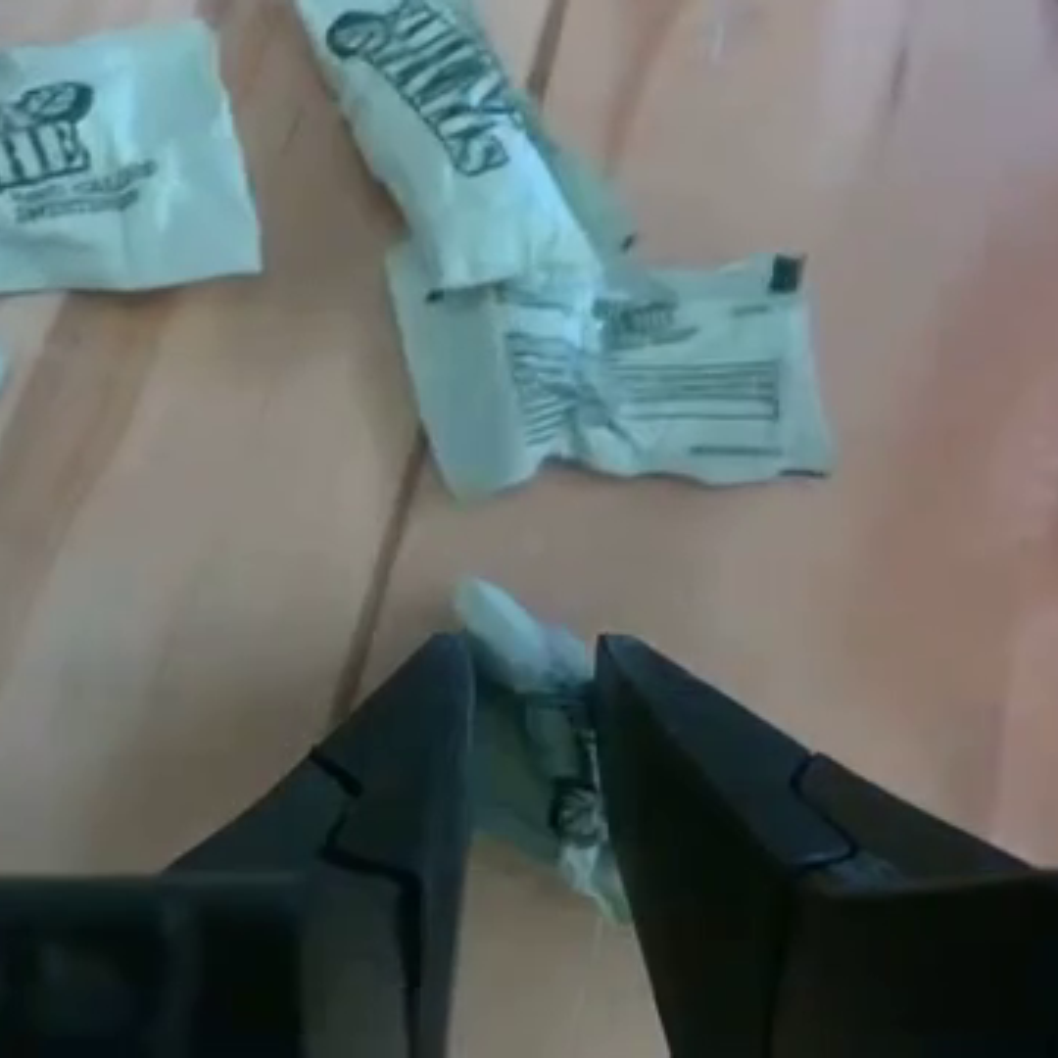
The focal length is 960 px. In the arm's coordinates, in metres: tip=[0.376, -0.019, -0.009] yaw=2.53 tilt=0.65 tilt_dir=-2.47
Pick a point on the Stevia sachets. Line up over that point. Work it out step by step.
Stevia sachets: pixel (42, 163)
Going straight down, the gripper lands at: (553, 685)
Offset right in the picture ≈ -0.060 m
Offset up in the picture ≈ 0.056 m
Picture right, in the arm's axes = (cos(yaw), sin(yaw)) = (cos(2.53), sin(2.53)) = (-0.819, 0.574)
Picture up, in the arm's axes = (-sin(yaw), cos(yaw)) = (-0.574, -0.819)
Move = offset right × picture right + offset up × picture up = -0.060 × (-0.819, 0.574) + 0.056 × (-0.574, -0.819) = (0.017, -0.080) m
Goal = tip + move = (0.376, -0.019) + (0.017, -0.080) = (0.393, -0.099) m
Distance to move = √(0.017² + (-0.080)²) = 0.082 m
Lined up to begin with (within 0.02 m)? 0.082 ≥ 0.02, so no
